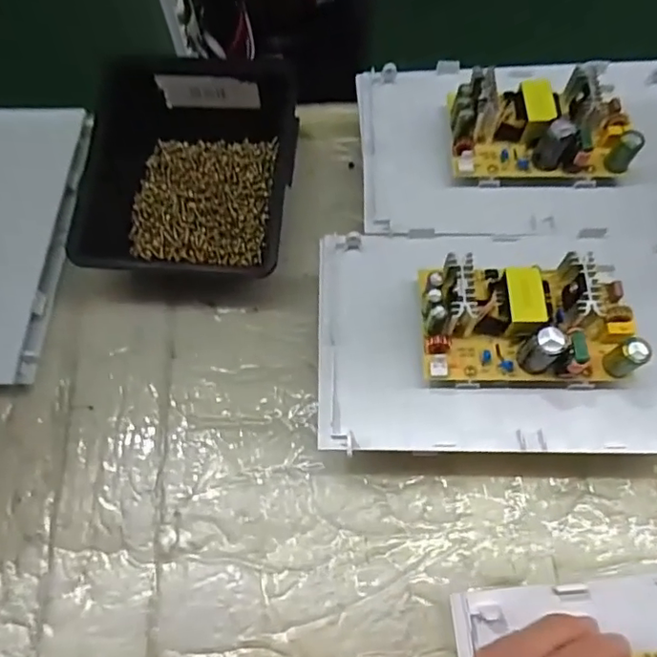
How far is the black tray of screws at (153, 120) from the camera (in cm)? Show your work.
Edge pixels: (84, 167), (293, 167)
Physical size ≈ 13.1 cm
Apparent size = 293 - 84 = 209 px
Focal length ≈ 570 px
Distance from the camera = focal length × physical size / apparent size = 570 × 13.1 / 209 = 35.7 cm
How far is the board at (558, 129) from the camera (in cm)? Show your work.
Edge pixels: (451, 147), (645, 138)
Physical size ≈ 11.1 cm
Apparent size = √((645 - 451)² + (147 - 138)²) = 194 px
Distance from the camera = focal length × physical size / apparent size = 570 × 11.1 / 194 = 32.6 cm
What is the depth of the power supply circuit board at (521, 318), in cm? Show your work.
Edge pixels: (423, 349), (650, 346)
Physical size ≈ 11.1 cm
Apparent size = √((650 - 423)² + (349 - 346)²) = 227 px
Distance from the camera = focal length × physical size / apparent size = 570 × 11.1 / 227 = 27.9 cm
